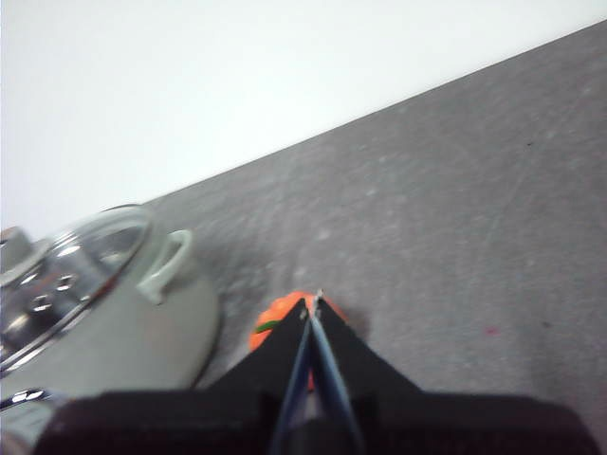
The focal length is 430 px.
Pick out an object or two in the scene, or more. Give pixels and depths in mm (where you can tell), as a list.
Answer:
- pot [122, 332]: 336 mm
- pumpkin [267, 327]

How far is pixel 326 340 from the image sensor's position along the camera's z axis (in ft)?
0.329

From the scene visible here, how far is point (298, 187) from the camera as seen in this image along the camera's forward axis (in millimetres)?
657

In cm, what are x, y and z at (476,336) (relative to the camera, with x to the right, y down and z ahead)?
(12.1, 8.1, 31.4)

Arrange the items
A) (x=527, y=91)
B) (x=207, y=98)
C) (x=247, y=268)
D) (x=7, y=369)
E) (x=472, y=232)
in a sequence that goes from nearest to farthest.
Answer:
(x=7, y=369)
(x=472, y=232)
(x=247, y=268)
(x=527, y=91)
(x=207, y=98)

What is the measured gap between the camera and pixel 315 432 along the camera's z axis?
74 mm

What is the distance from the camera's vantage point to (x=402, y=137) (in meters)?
0.628

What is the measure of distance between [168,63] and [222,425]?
811 millimetres

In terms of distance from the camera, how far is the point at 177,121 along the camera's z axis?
828mm

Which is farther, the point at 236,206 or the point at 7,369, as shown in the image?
the point at 236,206

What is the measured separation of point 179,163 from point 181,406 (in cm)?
88.3

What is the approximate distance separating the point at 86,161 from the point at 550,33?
0.892m

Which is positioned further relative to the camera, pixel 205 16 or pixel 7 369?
pixel 205 16

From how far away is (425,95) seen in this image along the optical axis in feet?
2.374

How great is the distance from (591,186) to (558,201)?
30mm

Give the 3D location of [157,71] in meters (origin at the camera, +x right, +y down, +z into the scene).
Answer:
(-0.274, -0.277, 0.770)

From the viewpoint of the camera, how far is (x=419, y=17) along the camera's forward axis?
26.48 inches

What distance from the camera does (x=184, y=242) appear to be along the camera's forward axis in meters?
0.373
